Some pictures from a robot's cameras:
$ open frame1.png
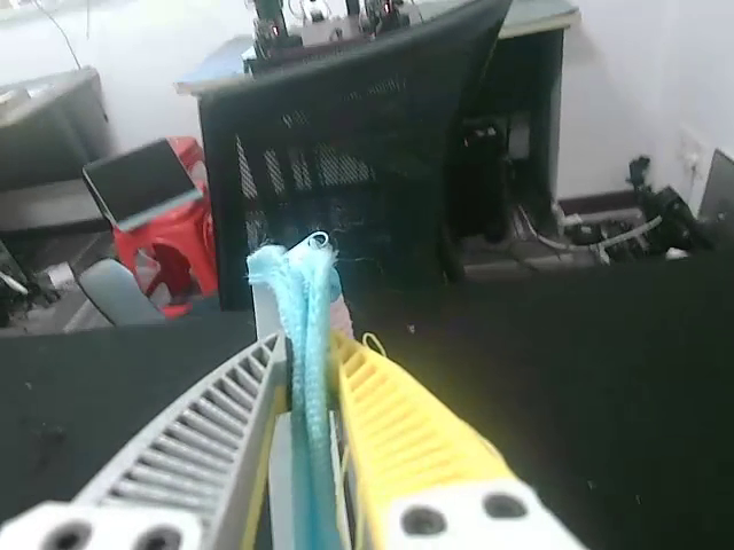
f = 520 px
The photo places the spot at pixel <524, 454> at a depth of 357 millimeters.
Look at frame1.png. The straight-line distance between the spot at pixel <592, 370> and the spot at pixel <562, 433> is 70 millimeters.
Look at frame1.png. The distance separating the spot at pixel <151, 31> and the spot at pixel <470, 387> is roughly 1784 millimeters.
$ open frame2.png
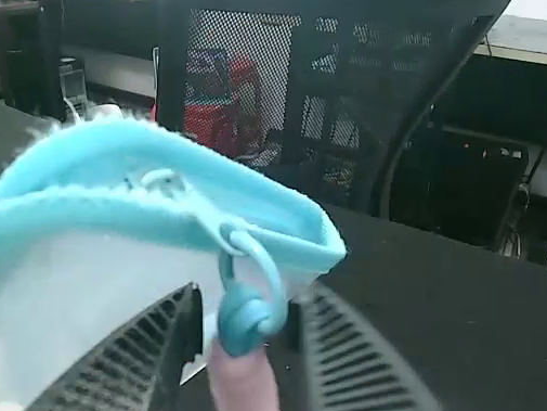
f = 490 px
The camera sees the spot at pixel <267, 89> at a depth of 667 millimeters.
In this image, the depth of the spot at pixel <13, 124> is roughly 574 millimeters.
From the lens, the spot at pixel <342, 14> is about 602 millimeters away.
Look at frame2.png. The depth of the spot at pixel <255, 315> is 128 millimeters.
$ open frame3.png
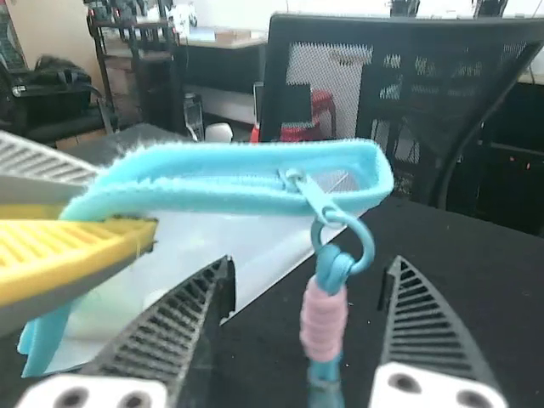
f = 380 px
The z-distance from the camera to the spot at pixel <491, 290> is 322 millimeters.
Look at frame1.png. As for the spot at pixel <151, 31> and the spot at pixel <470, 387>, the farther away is the spot at pixel <151, 31>.
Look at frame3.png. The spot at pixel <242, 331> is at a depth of 294 millimeters.
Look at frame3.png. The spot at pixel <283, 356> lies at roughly 276 millimeters from the camera.
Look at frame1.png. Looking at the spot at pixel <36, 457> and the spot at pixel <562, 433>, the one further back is the spot at pixel <36, 457>.
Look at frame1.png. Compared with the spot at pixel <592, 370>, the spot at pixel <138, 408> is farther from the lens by 86 millimeters.
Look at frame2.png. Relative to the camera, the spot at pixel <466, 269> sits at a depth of 398 millimeters.
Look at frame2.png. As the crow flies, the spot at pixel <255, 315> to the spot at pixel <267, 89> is 570 millimeters.
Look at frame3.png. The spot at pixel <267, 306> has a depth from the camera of 313 millimeters.
